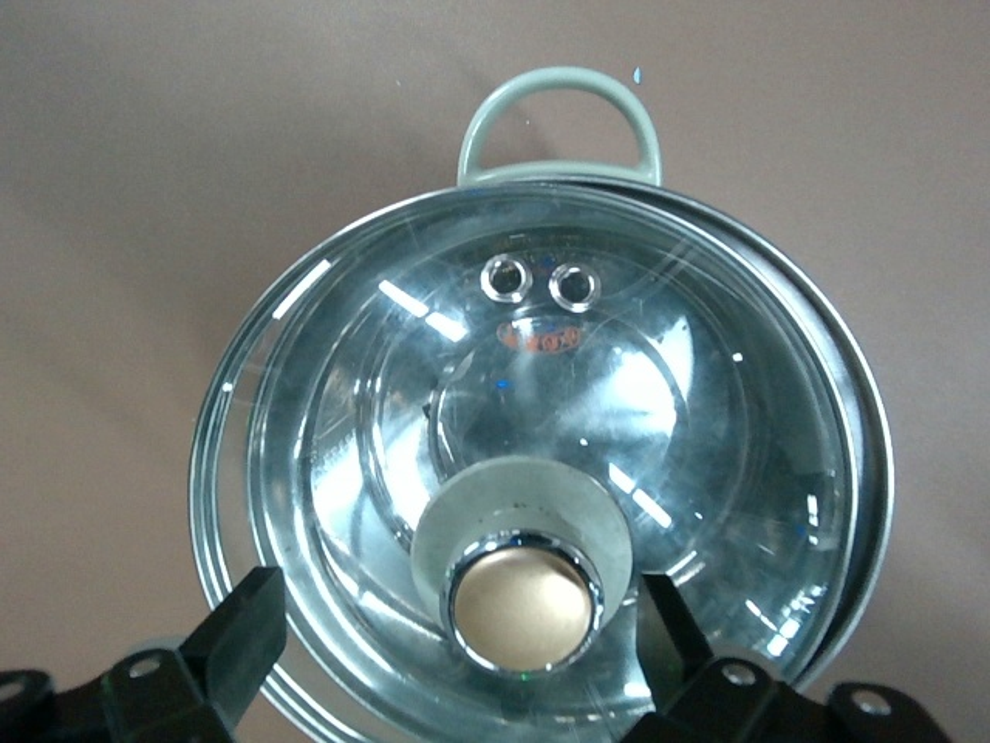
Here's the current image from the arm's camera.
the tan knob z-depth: 6 in
